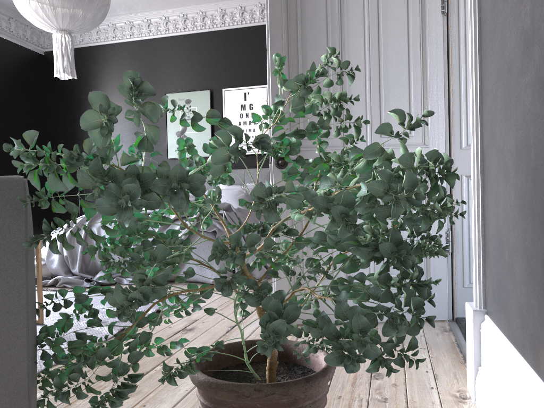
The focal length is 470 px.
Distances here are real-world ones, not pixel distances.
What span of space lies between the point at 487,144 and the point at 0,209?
1467 mm

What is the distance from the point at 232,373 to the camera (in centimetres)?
128

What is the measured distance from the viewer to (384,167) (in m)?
0.74

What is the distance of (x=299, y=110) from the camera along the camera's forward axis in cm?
112

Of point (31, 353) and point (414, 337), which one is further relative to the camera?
point (31, 353)

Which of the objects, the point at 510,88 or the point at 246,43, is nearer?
the point at 510,88

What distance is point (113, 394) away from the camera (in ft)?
2.97

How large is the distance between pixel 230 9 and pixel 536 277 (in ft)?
23.7

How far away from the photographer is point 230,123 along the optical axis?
3.47ft

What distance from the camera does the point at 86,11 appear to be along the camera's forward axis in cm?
384

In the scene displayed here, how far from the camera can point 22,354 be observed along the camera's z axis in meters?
0.84

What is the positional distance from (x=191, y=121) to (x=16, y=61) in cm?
803

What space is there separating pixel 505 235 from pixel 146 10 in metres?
7.54

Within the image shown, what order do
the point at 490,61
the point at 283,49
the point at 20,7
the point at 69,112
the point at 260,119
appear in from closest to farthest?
the point at 260,119
the point at 490,61
the point at 283,49
the point at 20,7
the point at 69,112

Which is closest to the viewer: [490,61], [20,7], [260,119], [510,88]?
[260,119]

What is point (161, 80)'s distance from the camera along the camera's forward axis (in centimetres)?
773

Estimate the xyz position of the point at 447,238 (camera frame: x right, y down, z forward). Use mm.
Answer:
(1067, 155, 2870)

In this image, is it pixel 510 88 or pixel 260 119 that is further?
pixel 510 88

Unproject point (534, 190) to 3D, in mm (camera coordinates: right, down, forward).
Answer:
(609, -53, 1092)

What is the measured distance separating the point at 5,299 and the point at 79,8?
11.9 feet

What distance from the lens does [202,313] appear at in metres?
3.26

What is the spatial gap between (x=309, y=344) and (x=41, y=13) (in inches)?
149

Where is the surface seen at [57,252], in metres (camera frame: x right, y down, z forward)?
(-0.35, 0.06, 0.76)
